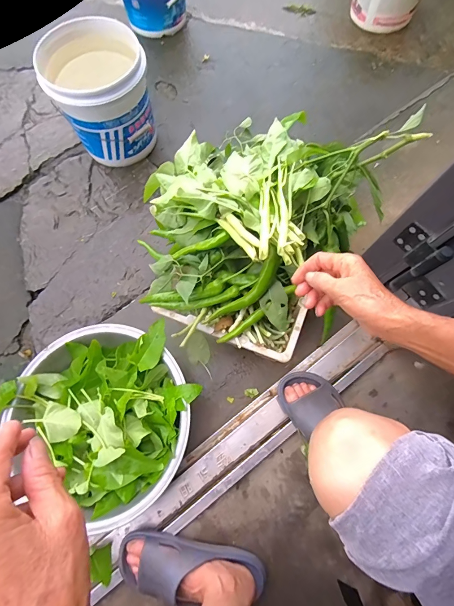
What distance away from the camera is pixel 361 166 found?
0.542 meters

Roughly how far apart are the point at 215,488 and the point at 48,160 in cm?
102.2

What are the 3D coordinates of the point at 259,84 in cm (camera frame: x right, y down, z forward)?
(11.1, -73.6, 109.8)

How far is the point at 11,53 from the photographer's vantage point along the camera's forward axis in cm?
120.3

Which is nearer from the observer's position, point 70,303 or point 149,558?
point 149,558

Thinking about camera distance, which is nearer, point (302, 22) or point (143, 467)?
point (143, 467)

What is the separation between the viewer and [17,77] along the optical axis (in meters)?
1.161

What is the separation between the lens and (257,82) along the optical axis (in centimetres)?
109.8

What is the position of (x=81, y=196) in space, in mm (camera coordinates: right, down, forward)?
(-423, -309, 952)

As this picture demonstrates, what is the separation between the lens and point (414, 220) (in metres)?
0.462

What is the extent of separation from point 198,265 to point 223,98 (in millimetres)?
809

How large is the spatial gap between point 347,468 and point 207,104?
3.801 feet

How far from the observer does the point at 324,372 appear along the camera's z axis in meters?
0.687

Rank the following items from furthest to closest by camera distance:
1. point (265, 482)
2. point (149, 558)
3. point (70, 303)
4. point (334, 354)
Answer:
point (70, 303) > point (334, 354) > point (265, 482) > point (149, 558)

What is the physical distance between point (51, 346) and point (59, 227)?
1.327 ft

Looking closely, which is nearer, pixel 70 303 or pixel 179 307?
pixel 179 307

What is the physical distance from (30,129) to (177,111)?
18.68 inches

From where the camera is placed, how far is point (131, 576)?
0.550 m

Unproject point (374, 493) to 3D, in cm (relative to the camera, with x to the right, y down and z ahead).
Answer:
(11.3, 14.6, 25.0)

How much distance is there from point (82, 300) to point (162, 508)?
1.732 feet

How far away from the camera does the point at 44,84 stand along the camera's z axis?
0.771 m

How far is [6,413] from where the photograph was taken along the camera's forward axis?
2.021ft

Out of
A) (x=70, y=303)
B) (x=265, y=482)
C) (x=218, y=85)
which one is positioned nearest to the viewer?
(x=265, y=482)
